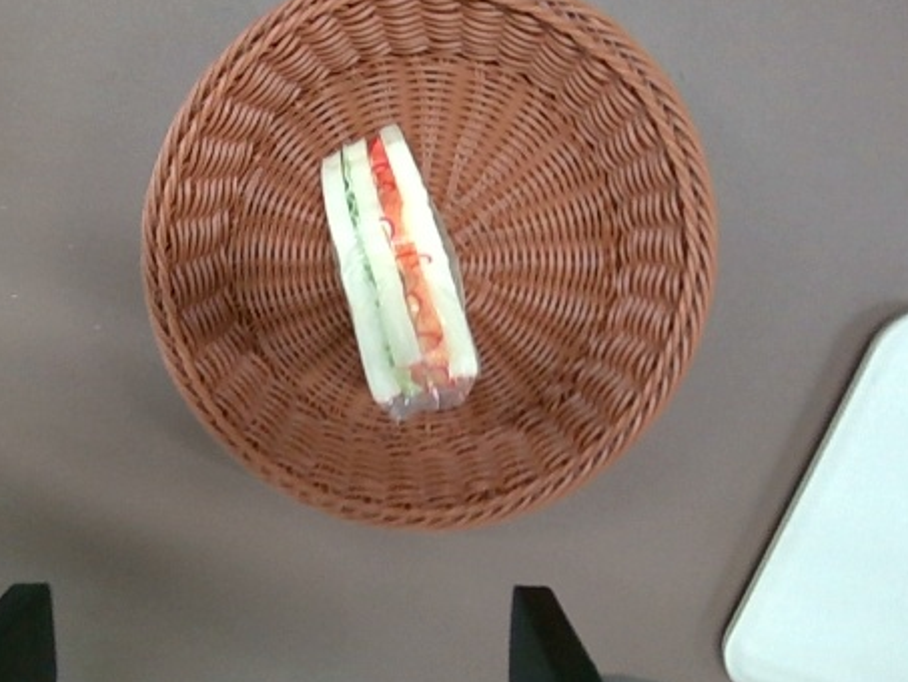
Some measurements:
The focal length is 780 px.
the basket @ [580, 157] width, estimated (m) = 0.289
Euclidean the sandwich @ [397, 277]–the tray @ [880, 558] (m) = 0.371
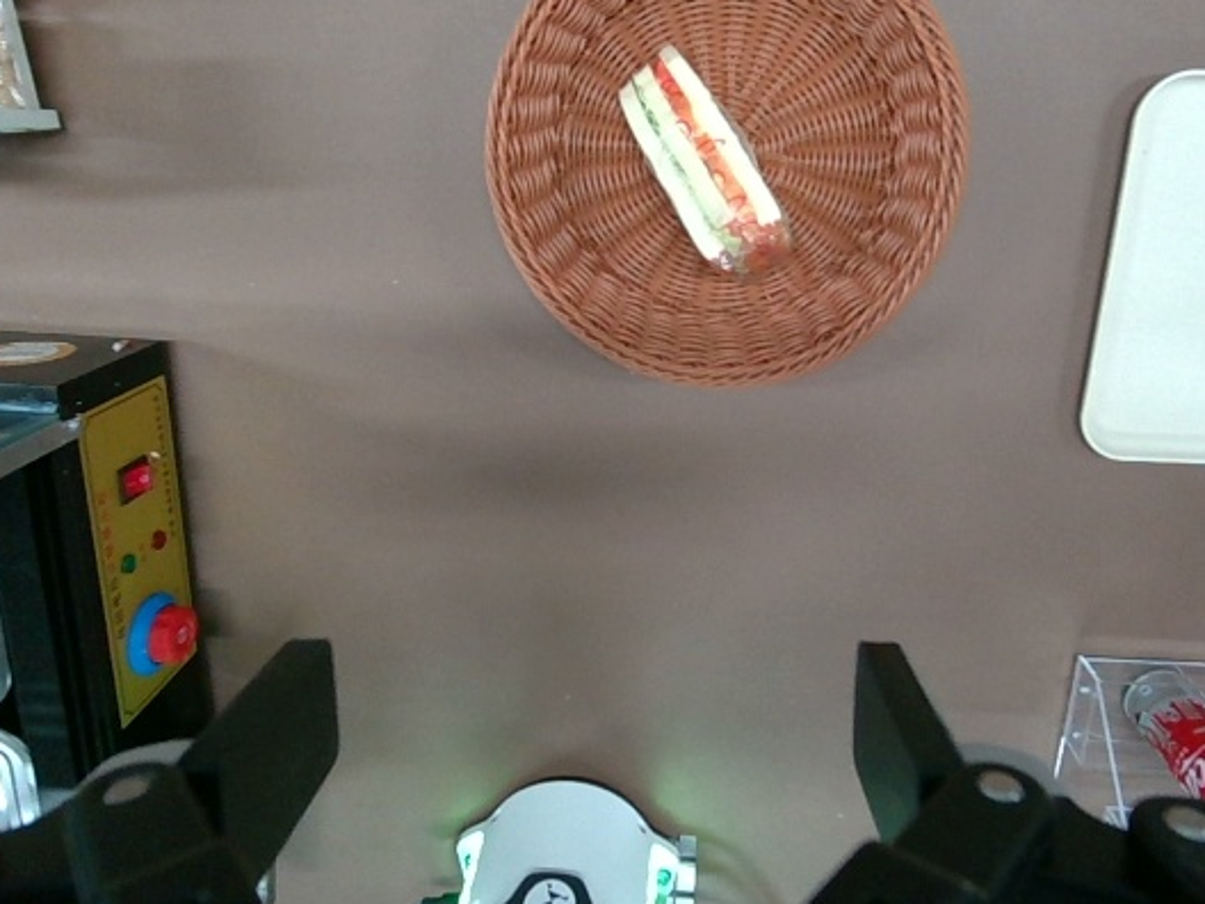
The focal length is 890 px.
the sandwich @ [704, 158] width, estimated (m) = 0.054
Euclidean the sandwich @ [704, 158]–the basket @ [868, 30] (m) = 0.146
